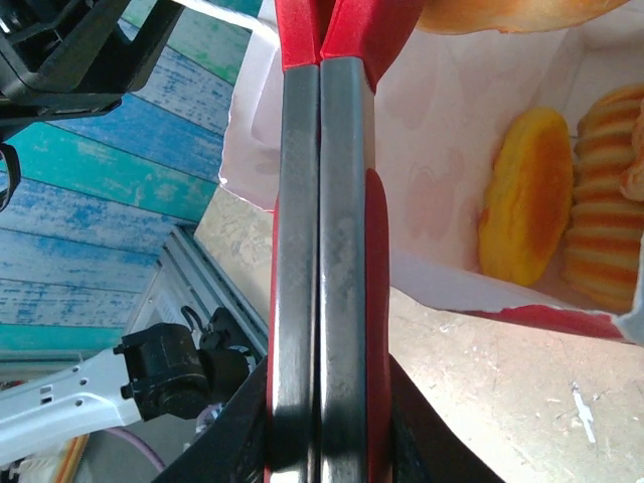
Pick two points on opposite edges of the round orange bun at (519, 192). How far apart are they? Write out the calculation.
Real span ~ 5.7 cm
Edges: (488, 184), (571, 206)
Apparent span = sqrt((571 - 488)**2 + (206 - 184)**2) = 86 px
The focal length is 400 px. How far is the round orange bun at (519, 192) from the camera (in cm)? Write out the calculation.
Depth = focal length * real span / apparent span = 400 * 5.7 / 86 = 26.5 cm
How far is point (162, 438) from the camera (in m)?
0.579
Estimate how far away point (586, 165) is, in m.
0.257
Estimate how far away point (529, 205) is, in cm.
25.9
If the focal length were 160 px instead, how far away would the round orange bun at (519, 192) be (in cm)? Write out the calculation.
Depth = focal length * real span / apparent span = 160 * 5.7 / 86 = 10.6 cm
